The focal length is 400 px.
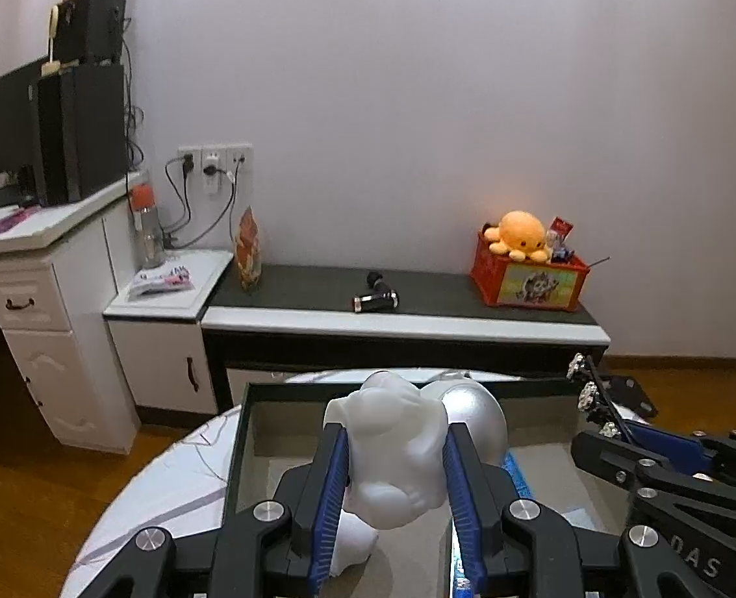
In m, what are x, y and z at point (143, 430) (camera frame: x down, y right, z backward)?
(0.413, -0.745, -1.114)

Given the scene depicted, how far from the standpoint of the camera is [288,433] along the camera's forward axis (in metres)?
0.29

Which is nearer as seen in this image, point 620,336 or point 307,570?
point 307,570

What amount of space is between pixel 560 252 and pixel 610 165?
0.39 metres

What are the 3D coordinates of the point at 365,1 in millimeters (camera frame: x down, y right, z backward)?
(-855, -22, -915)

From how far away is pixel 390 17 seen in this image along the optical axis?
942 millimetres

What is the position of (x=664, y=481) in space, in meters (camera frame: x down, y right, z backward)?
(0.058, 0.097, -0.095)

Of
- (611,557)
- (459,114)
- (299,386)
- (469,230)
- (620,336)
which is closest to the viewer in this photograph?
(611,557)

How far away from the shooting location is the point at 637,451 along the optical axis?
12.3cm

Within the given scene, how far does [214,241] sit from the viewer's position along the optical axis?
1.24m

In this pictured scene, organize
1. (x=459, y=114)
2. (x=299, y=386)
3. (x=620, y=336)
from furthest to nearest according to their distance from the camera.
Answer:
(x=620, y=336)
(x=459, y=114)
(x=299, y=386)

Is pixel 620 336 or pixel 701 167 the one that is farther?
pixel 620 336

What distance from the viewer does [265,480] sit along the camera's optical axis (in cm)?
26.0

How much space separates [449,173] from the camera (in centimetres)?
118.0

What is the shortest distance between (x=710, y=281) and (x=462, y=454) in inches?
80.97

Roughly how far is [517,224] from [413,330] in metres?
0.43

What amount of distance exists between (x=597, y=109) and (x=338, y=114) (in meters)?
0.85

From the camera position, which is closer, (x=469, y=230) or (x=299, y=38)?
(x=299, y=38)

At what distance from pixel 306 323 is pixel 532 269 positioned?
0.66m

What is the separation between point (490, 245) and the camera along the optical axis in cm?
111.4

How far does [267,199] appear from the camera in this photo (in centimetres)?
119.4

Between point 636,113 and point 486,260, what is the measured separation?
80.2cm

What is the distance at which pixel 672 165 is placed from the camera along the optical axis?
1.14 m
